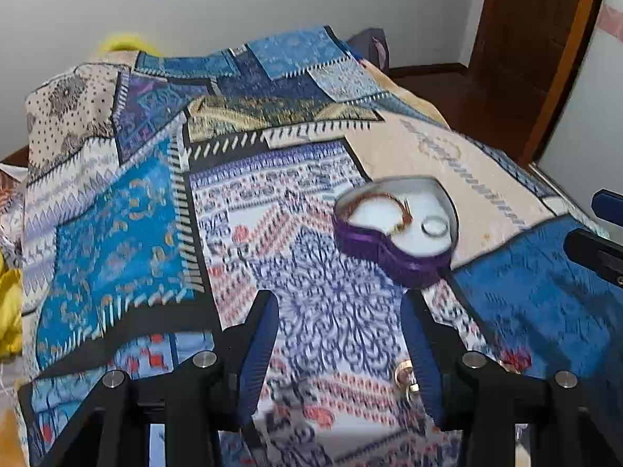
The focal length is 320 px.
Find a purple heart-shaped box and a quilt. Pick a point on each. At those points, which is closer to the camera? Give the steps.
Purple heart-shaped box: at (407, 266), depth ≈ 21.5 cm
Quilt: at (181, 181), depth ≈ 28.3 cm
Compare the depths: 21.5 < 28.3
Closer: purple heart-shaped box
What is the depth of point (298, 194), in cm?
29.7
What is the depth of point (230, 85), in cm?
61.6
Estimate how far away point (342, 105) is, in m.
0.41
